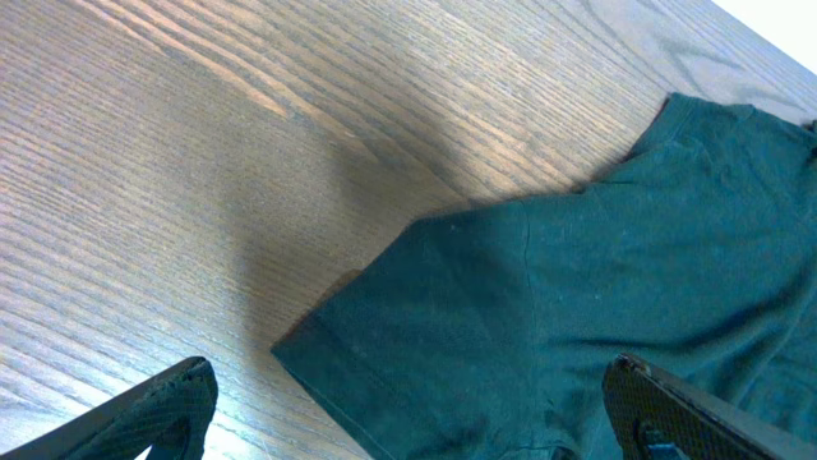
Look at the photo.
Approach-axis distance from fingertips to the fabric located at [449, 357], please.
~0.117 meters
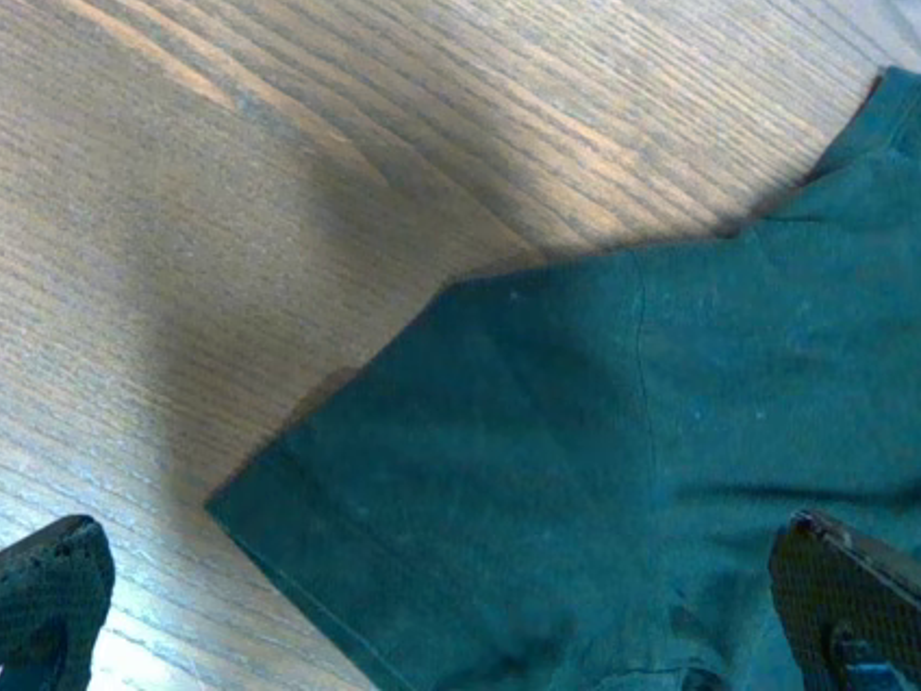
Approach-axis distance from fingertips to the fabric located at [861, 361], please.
~0.202 meters
